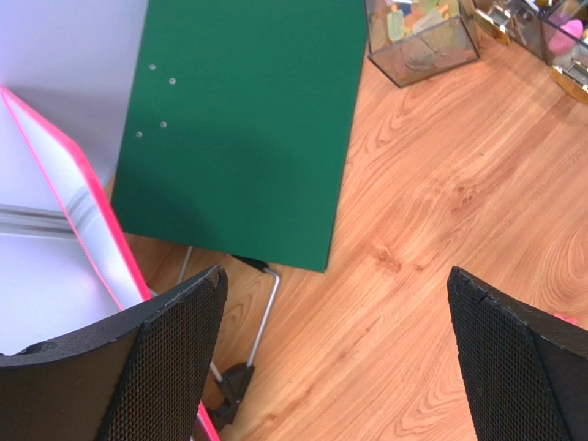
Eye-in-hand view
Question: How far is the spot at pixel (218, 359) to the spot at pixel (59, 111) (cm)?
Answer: Roughly 40.7 cm.

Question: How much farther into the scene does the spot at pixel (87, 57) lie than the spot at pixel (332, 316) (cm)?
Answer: Roughly 16.7 cm.

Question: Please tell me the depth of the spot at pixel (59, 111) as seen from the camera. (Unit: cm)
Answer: Roughly 58.6 cm.

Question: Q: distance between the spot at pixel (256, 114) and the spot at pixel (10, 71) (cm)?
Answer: Roughly 32.0 cm.

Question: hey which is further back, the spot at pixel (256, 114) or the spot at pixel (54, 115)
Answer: The spot at pixel (54, 115).

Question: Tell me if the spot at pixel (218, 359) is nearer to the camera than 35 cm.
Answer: No.

